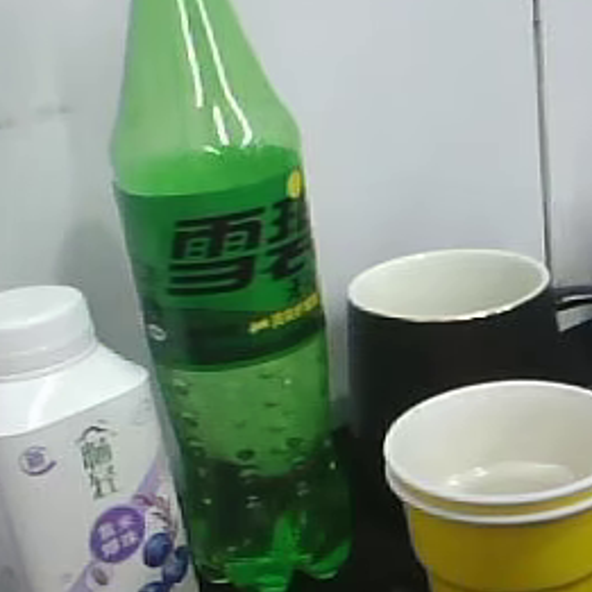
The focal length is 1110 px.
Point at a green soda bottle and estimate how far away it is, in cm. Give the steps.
Location: (205, 146)
Opposite edges: (131, 249), (308, 224)
Apparent size = √((308 − 131)² + (249 − 224)²) = 179 px
Actual size ≈ 5.7 cm
Depth = focal length × actual size ÷ apparent size = 1110 × 5.7 ÷ 179 = 35.3 cm
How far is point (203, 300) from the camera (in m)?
0.354
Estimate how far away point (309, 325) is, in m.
0.374
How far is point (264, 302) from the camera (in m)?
0.358
